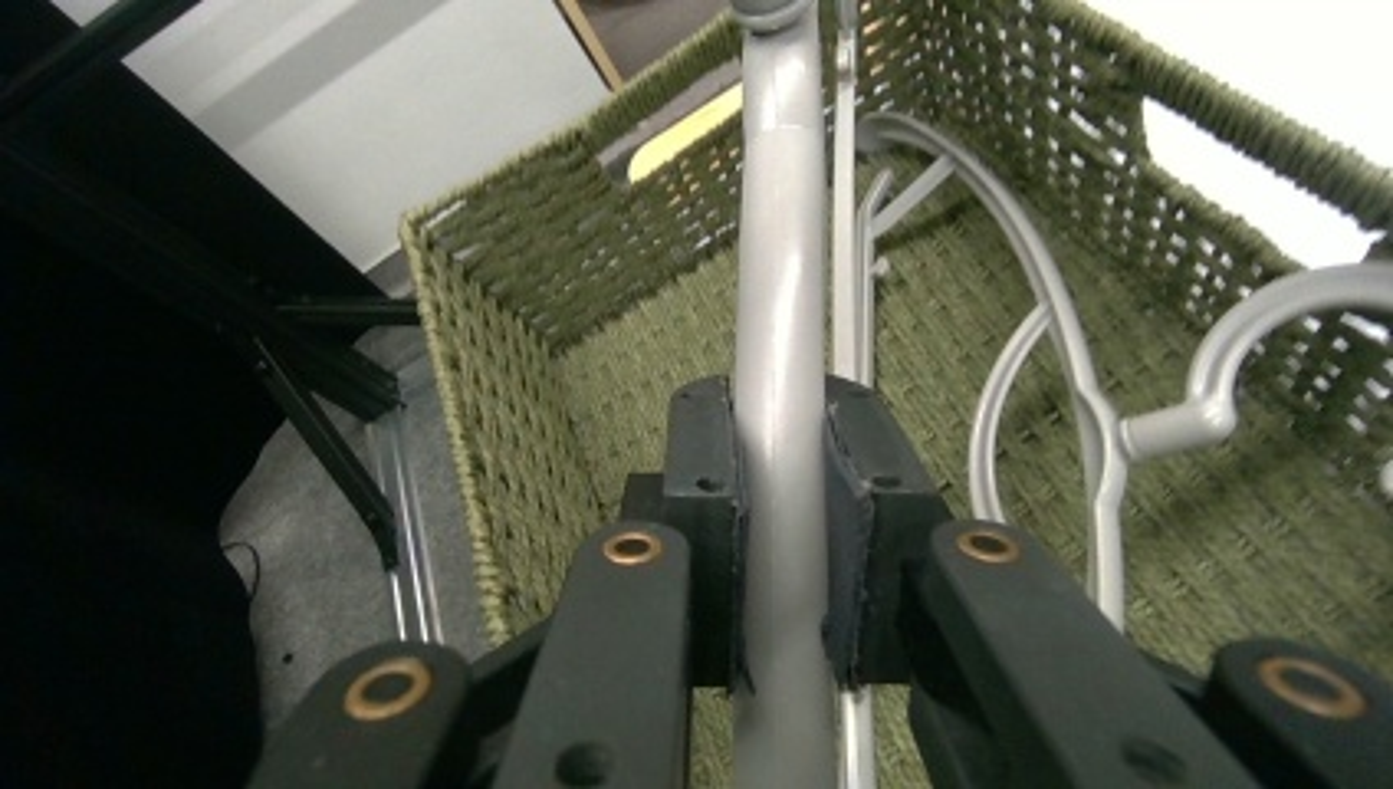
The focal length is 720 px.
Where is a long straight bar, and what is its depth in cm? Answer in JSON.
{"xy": [786, 718], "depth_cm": 8.8}
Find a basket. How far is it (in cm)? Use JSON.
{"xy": [573, 264], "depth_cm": 37.0}
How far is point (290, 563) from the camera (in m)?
1.171
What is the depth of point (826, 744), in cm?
8.8
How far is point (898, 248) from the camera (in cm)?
34.7
